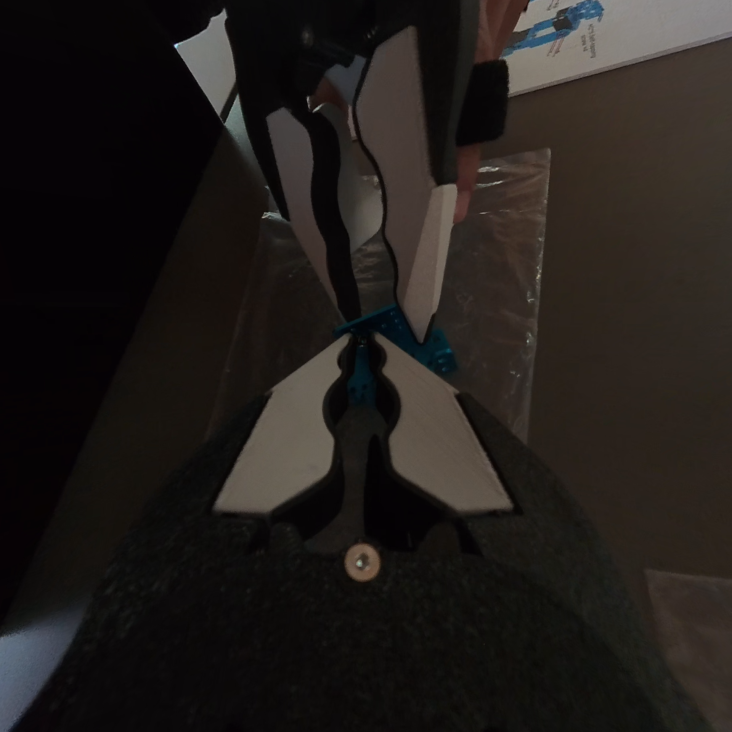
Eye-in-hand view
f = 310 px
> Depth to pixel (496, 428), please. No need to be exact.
Around 8 centimetres
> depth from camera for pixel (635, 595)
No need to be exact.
Around 11 centimetres
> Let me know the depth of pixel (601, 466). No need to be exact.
Around 12 centimetres
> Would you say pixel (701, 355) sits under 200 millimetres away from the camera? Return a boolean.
True
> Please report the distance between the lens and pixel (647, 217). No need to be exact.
Around 14 centimetres
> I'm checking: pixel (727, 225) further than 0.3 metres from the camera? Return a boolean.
False
